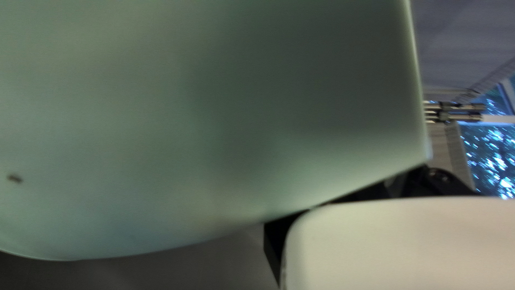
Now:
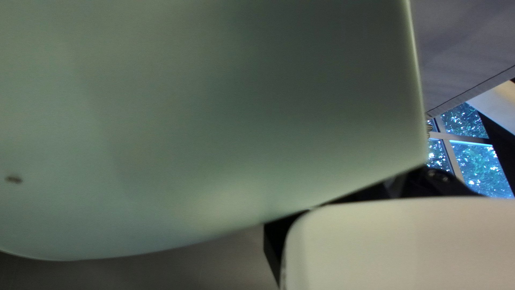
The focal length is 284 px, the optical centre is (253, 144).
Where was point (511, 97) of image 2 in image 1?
out of view
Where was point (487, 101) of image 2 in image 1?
out of view
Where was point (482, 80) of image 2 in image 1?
out of view
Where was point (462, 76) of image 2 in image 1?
[506, 35]
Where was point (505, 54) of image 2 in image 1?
out of view
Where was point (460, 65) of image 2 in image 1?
[498, 20]
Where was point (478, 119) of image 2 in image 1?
out of view
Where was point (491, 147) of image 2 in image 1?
out of view
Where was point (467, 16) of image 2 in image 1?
out of view
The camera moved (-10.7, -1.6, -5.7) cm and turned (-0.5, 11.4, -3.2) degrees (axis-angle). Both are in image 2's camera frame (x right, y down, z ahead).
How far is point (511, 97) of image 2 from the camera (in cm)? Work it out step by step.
In image 1: out of view, so can't triangulate
Depth by eye ≈ 136.6 cm
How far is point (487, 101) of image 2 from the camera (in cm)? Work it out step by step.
In image 1: out of view, so can't triangulate
Depth by eye ≈ 142.8 cm
